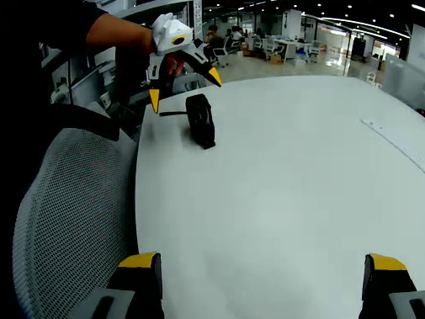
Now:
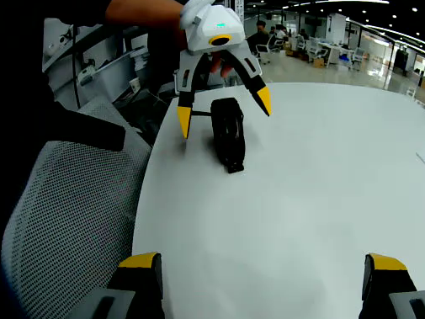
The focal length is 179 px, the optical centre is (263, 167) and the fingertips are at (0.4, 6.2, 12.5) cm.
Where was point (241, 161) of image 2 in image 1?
[213, 139]
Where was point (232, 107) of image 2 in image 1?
[202, 100]
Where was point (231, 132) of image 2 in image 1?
[203, 118]
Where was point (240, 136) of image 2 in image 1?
[210, 122]
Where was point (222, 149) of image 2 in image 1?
[197, 133]
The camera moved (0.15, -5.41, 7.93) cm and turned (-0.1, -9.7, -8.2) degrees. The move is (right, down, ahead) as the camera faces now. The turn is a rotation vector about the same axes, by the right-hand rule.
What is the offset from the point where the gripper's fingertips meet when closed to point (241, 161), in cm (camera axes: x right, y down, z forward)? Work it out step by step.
Same point in image 1: (213, 139)
Lens distortion: small
With the camera's turn undone = (213, 139) rotated by (0.1, 9.7, 8.2) degrees = (249, 135)
Disparity in y = 135 - 161 = -26 px
Pixels from centre = 135 - 167 = -32 px
Depth = (focal length * move down - pixels from centre * move ahead) / disparity = (179 * (-5.41) - (-32) * 7.93) / (-26) = (-968.39 - (-253.76)) / (-26) = -714.63 / (-26) = 27.5 cm
Right of the camera = (x - centre x) * depth / focal length = (241 - 263) * 27.5 / 179 = -3.4 cm
Down from the camera = (y - centre y) * depth / focal length = (161 - 167) * 27.5 / 179 = -0.9 cm
Offset = (right, down, depth) - fingertips = (-3.4, -0.9, 27.5) - (0.4, 6.2, 12.5) = (-3.8, -7.1, 15.0) cm
Between the fingers? no
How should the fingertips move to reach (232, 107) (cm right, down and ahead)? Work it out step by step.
Same point in image 1: (202, 100)
Lens distortion: too large to triangulate
Depth by eye: about 26.4 cm
Right of the camera: about -4.8 cm
Down from the camera: about -9.3 cm
Offset = (right, down, depth) - fingertips = (-4.8, -9.3, 26.4) - (0.4, 6.2, 12.5) = (-5.2, -15.5, 13.9) cm
Between the fingers? no
